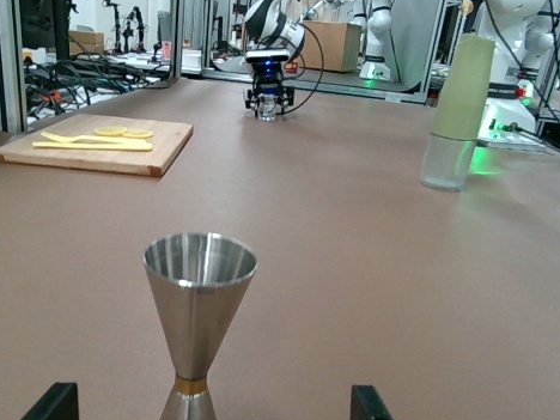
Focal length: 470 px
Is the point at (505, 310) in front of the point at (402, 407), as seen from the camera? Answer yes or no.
No
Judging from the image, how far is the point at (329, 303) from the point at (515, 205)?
About 471mm, straight-line.
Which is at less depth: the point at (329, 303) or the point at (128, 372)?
The point at (128, 372) is nearer the lens.
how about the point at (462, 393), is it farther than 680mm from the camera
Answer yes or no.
No
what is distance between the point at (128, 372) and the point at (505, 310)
That's roughly 322mm.
